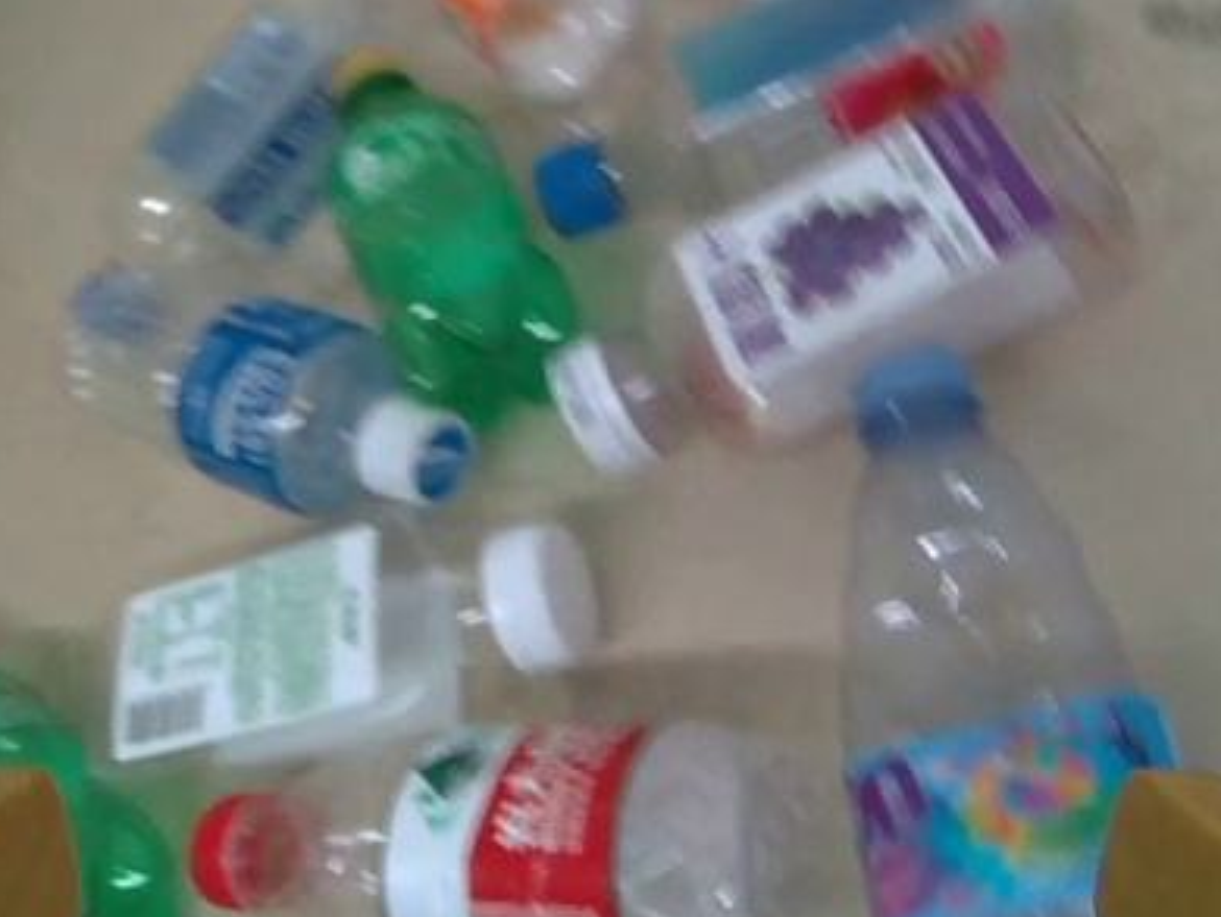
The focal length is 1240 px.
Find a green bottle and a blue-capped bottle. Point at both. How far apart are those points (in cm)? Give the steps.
Green bottle: pixel (474, 308), depth: about 36.7 cm
Blue-capped bottle: pixel (273, 392), depth: about 37.3 cm
Offset in the image plane: about 6.6 cm
Depth offset = 37.3 - 36.7 = 0.6 cm
Straight-line distance = sqrt(offset in the image plane^2 + depth offset^2) = sqrt(6.6^2 + 0.6^2) = 6.6 cm
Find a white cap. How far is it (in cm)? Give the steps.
Pixel: (536, 580)
Edges: (528, 527), (551, 666)
Size in pixels = sqrt((551 - 528)^2 + (666 - 527)^2) = 141 px
Real size: about 3.8 cm
Distance from the camera = focal length * real size / size in pixels = 1240 * 3.8 / 141 = 33.4 cm
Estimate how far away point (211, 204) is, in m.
0.46
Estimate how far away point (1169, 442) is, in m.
0.31
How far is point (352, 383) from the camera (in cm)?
37.9
